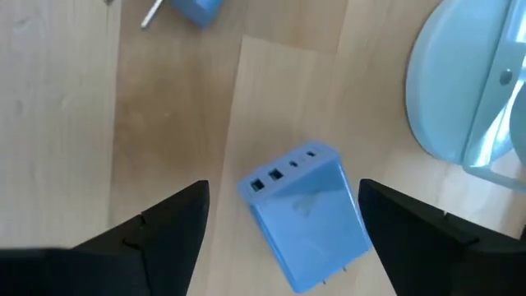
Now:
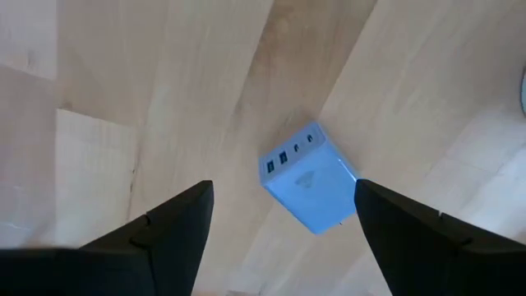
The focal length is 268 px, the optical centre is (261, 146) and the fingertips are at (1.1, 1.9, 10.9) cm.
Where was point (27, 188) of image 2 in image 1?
out of view
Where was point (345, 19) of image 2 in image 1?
[208, 97]
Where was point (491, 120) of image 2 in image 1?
[402, 163]
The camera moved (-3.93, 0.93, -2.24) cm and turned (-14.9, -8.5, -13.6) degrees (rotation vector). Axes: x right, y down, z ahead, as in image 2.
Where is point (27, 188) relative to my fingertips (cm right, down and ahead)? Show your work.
Match in image 1: out of view, so can't triangulate
Estimated depth: about 17.1 cm
Right of the camera: about -15.1 cm
Down from the camera: about 2.7 cm
From the fingertips = (right, down, depth) - fingertips = (-15.1, 2.7, 17.1) - (1.1, 1.9, 10.9) = (-16.2, 0.8, 6.2) cm
Would closing now pinch that exact spot? no
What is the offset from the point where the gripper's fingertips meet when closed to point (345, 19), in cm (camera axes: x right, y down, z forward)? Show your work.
Match in image 1: (208, 97)
Lens distortion: small
Without the rotation = (208, 97) rotated by (14.9, 8.5, 13.6) degrees = (268, 14)
Parallax in x = 268 - 345 = -77 px
Pixels from centre = 268 - 261 = 7 px
Depth = (focal length * move right - pixels from centre * move ahead) / parallax = (268 * (-3.93) - 7 * (-2.24)) / (-77) = (-1053.24 - (-15.68)) / (-77) = -1037.56 / (-77) = 13.5 cm
Right of the camera = (x - centre x) * depth / focal length = (345 - 261) * 13.5 / 268 = 4.2 cm
Down from the camera = (y - centre y) * depth / focal length = (19 - 146) * 13.5 / 268 = -6.4 cm
From the fingertips = (right, down, depth) - fingertips = (4.2, -6.4, 13.5) - (1.1, 1.9, 10.9) = (3.1, -8.3, 2.6) cm
Would closing now pinch that exact spot? no
